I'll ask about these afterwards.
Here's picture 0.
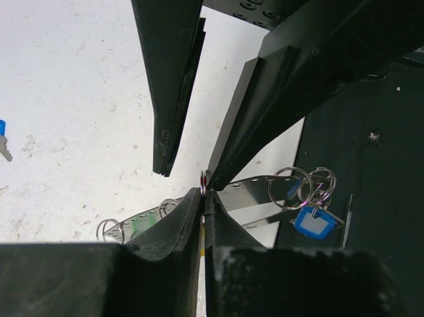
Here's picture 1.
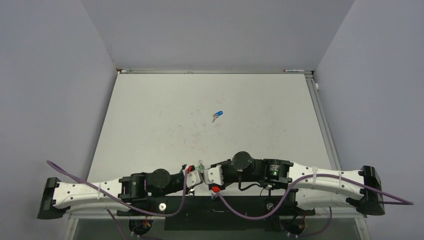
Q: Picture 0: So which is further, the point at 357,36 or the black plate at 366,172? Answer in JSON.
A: {"value": "black plate at 366,172"}
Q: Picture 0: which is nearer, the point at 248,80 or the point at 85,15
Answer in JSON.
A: {"value": "point at 248,80"}
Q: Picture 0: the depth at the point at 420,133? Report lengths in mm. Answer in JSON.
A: {"value_mm": 304}
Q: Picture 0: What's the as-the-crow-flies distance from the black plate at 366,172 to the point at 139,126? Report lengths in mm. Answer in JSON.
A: {"value_mm": 275}
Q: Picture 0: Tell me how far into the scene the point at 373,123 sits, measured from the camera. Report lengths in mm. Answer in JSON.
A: {"value_mm": 318}
